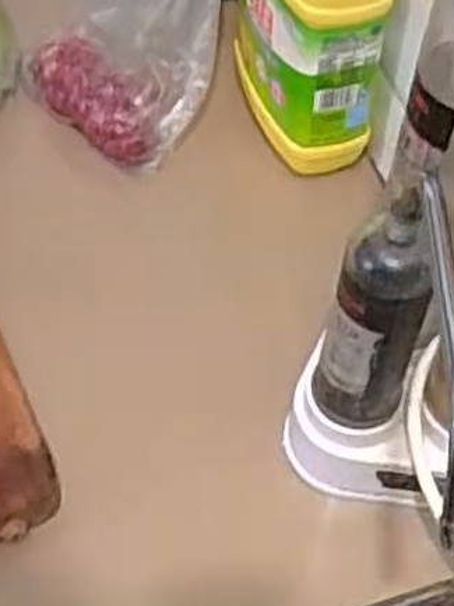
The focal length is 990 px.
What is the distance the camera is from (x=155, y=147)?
73.0 centimetres

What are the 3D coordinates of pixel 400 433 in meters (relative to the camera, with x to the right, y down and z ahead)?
(0.099, 0.074, 0.560)

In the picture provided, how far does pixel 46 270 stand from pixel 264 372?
0.886 feet

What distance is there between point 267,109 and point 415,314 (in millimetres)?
304

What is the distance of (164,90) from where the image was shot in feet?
2.38

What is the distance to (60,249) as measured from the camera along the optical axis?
1.10 m

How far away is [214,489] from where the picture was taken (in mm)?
1200

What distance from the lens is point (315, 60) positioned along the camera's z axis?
64.1 centimetres

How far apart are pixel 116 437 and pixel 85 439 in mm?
42

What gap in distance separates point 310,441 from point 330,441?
19mm

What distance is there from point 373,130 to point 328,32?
0.14 m

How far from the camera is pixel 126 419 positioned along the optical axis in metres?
1.19

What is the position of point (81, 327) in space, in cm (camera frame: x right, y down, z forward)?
(-16.9, 2.8, 116.8)

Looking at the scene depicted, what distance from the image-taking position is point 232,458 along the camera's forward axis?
1186mm

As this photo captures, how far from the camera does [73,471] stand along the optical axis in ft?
4.04

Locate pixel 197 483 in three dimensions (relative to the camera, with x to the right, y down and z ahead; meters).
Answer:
(-0.035, 0.218, 1.204)

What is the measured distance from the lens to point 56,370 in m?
1.20

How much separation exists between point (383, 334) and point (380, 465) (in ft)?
0.37
